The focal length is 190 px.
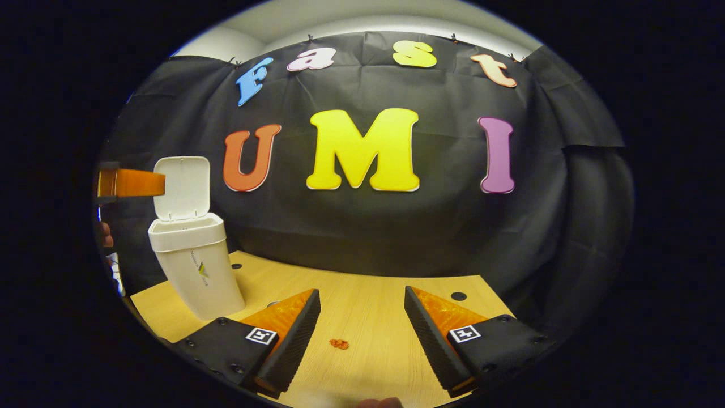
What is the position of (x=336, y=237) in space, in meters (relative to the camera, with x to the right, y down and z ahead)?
(-0.088, 0.106, 0.588)

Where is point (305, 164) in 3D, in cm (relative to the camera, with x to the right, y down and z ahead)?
(-18.8, -16.9, 55.7)

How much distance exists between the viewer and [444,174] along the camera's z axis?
0.49 m

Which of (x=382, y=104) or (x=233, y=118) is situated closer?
(x=382, y=104)

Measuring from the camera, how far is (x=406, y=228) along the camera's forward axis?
54.4cm

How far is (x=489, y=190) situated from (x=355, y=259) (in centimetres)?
52.1

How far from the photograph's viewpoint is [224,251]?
12.53 inches

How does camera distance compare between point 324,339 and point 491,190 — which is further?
point 491,190

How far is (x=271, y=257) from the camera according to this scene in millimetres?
678

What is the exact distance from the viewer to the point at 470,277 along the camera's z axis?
1.793ft

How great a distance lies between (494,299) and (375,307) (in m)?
0.38

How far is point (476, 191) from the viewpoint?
0.48 metres

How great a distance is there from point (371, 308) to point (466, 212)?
43.2cm

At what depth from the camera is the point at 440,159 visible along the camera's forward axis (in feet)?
1.59

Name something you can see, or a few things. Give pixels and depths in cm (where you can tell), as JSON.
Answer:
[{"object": "bin", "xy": [195, 271]}, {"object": "small orange scrap", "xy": [338, 343], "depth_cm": 29.4}]

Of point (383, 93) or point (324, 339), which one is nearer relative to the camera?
point (324, 339)

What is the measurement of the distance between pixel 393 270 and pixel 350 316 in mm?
258

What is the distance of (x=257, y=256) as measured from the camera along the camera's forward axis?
2.241 ft
